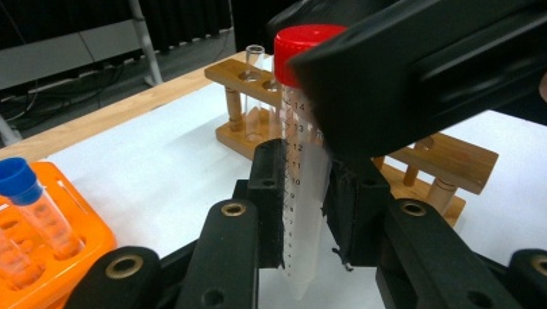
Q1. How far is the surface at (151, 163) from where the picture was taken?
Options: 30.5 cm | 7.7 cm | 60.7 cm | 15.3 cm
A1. 30.5 cm

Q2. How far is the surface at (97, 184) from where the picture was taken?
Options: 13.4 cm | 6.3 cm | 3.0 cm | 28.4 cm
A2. 28.4 cm

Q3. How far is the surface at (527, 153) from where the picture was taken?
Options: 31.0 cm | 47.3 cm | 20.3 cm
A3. 31.0 cm

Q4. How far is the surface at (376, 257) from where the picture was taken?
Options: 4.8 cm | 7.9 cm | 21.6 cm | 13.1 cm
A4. 7.9 cm

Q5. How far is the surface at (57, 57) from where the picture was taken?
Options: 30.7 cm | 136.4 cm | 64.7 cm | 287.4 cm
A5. 136.4 cm

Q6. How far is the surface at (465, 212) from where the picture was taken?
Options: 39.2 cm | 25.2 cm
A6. 25.2 cm

